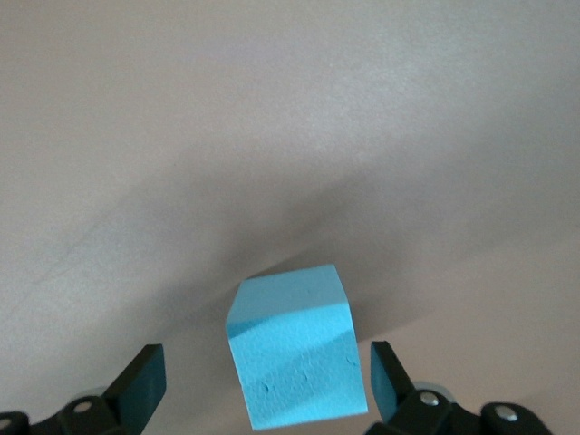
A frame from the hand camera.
Between pixel (147, 217) and the light blue block seen at (294, 353), the greater distance from the camera belongs to pixel (147, 217).
The depth of pixel (59, 190) is 215 millimetres.
The distance from the camera to pixel (441, 53) is 193 millimetres.
The distance of the light blue block seen at (294, 353) from pixel (147, 217) is about 123 millimetres.
Pixel (441, 53) and pixel (394, 420) sit about 186 millimetres from each other.
The z-distance from the camera to pixel (394, 420) is 93 millimetres.
In camera coordinates, pixel (372, 39) has a depth of 193 millimetres.
